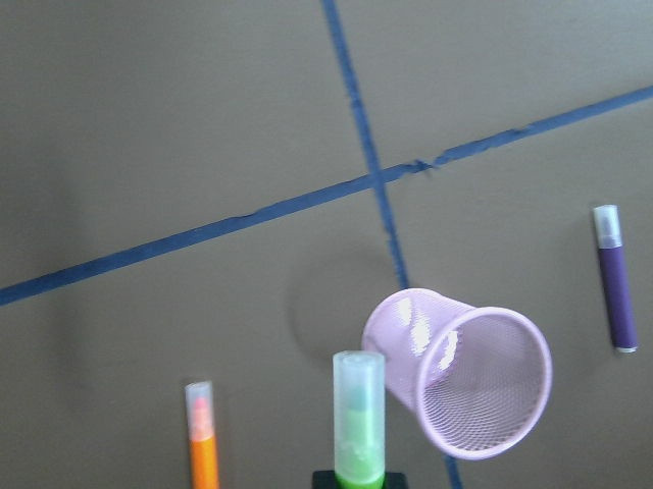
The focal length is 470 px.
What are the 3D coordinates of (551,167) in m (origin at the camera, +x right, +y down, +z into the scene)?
(0.184, -0.065, 0.388)

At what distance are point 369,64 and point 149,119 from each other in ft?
0.518

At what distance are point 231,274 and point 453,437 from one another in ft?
0.585

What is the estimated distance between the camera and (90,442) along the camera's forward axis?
316 millimetres

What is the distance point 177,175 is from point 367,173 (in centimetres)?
13.4

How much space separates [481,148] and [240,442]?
286 millimetres

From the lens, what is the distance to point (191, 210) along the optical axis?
32.1 centimetres

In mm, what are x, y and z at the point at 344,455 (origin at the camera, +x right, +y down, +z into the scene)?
(5, 62, 140)

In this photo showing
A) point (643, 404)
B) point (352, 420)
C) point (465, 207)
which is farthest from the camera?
point (643, 404)

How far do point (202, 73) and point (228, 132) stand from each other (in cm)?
4.1

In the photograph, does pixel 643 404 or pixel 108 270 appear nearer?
pixel 108 270

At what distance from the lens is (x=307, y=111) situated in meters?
0.334

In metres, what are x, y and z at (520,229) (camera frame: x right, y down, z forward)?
(0.158, -0.014, 0.386)

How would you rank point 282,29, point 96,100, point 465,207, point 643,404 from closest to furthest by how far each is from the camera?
point 96,100 < point 282,29 < point 465,207 < point 643,404

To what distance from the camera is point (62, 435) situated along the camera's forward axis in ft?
1.023

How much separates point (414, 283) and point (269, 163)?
143 millimetres

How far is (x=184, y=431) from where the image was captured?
331 mm

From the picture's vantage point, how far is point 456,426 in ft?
0.992

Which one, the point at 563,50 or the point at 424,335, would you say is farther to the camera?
the point at 563,50

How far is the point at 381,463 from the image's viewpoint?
0.467ft

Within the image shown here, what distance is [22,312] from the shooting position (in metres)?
0.300

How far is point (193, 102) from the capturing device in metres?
0.315

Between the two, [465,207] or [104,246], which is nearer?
[104,246]
